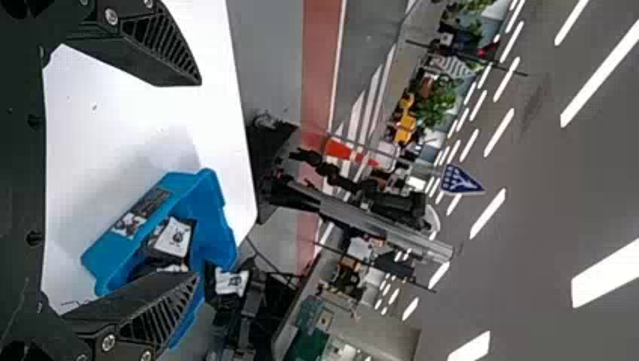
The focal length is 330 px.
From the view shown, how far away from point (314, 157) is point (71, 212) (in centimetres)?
177.1

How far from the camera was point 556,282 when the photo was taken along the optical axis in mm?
2948

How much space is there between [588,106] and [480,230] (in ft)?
9.048

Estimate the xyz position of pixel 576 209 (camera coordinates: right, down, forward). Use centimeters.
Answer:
(245.6, 29.4, 309.3)

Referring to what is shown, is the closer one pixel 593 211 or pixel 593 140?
pixel 593 211

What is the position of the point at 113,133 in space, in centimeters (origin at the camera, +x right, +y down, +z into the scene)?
(-26.8, -6.0, 42.2)

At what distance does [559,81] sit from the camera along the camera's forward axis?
4.818 metres

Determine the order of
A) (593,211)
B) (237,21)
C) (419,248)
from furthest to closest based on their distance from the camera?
(593,211)
(419,248)
(237,21)

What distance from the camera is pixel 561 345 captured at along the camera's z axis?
8.394 feet

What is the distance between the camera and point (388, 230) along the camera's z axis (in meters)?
2.052

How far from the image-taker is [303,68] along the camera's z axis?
2.870m

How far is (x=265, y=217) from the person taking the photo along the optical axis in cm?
224.6

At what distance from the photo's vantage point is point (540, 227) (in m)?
3.667

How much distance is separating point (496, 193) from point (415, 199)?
178.36 inches

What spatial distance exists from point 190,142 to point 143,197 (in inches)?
4.96

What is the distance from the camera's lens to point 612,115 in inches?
121.87

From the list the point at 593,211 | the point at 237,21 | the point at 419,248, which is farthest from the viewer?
the point at 593,211

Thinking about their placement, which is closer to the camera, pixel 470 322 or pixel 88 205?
pixel 88 205

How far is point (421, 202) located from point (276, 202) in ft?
3.024

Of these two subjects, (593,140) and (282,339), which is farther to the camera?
(593,140)

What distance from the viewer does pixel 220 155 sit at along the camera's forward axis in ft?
2.211

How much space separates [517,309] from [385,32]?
437.8 cm

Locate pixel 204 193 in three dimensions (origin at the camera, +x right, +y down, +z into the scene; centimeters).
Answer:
(-20.8, 2.5, 58.5)
